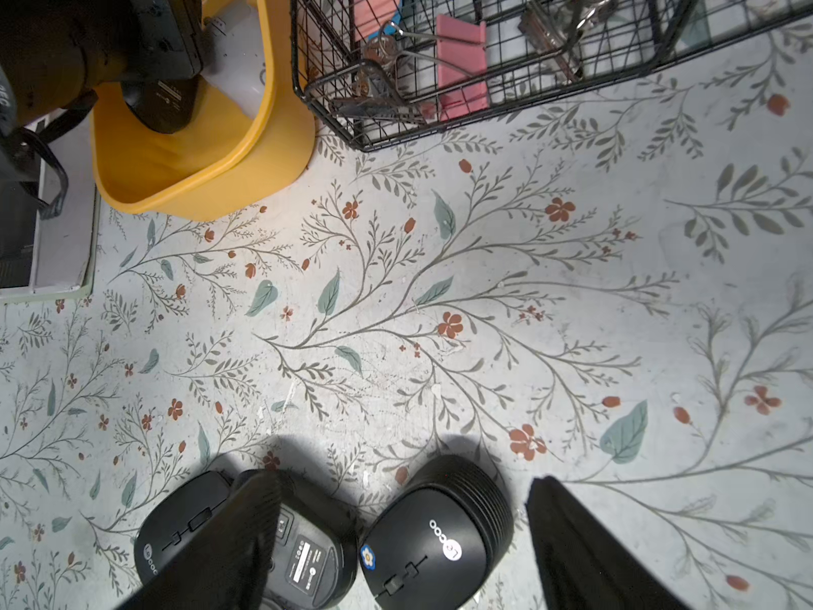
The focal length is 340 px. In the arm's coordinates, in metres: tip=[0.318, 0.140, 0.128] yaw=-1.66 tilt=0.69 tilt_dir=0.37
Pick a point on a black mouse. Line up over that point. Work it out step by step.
Black mouse: pixel (436, 541)
Spot straight below the gripper: (477, 416)
Error right in the picture ≈ -0.018 m
Error up in the picture ≈ -0.056 m
Picture right, in the arm's axes = (cos(yaw), sin(yaw)) = (cos(-1.66), sin(-1.66)) = (-0.089, -0.996)
Picture up, in the arm's axes = (-sin(yaw), cos(yaw)) = (0.996, -0.089)
Move = error right × picture right + error up × picture up = -0.018 × (-0.089, -0.996) + (-0.056) × (0.996, -0.089) = (-0.054, 0.023) m
Target = tip + move = (0.318, 0.140) + (-0.054, 0.023) = (0.264, 0.163) m
Length of the move = √((-0.054)² + 0.023²) = 0.059 m
Already lined up (within 0.02 m)? 0.059 ≥ 0.02, so no
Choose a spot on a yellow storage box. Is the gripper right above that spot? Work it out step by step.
Yellow storage box: pixel (206, 170)
Spot straight below the gripper: (477, 416)
Error right in the picture ≈ -0.152 m
Error up in the picture ≈ 0.140 m
Picture right, in the arm's axes = (cos(yaw), sin(yaw)) = (cos(-1.66), sin(-1.66)) = (-0.089, -0.996)
Picture up, in the arm's axes = (-sin(yaw), cos(yaw)) = (0.996, -0.089)
Move = error right × picture right + error up × picture up = -0.152 × (-0.089, -0.996) + 0.140 × (0.996, -0.089) = (0.153, 0.139) m
Target = tip + move = (0.318, 0.140) + (0.153, 0.139) = (0.471, 0.279) m
Length of the move = √(0.153² + 0.139²) = 0.207 m
Lined up (within 0.02 m)? 0.207 ≥ 0.02, so no
